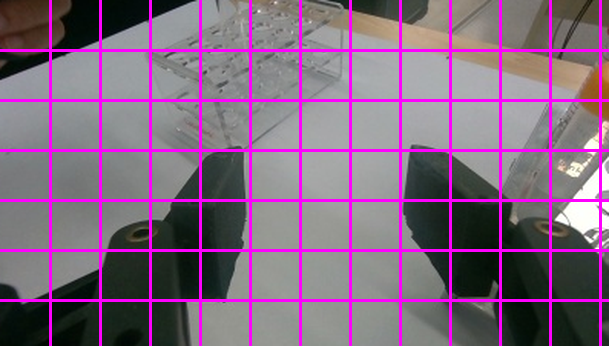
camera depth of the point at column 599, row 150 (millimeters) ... 118
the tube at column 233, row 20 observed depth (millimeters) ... 227
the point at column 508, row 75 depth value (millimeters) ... 336
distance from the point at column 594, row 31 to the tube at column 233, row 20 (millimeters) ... 1837
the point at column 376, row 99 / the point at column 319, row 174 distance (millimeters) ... 111
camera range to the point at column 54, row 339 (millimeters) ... 58
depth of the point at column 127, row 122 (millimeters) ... 318
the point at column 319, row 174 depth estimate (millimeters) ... 258
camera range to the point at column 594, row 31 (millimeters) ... 1435
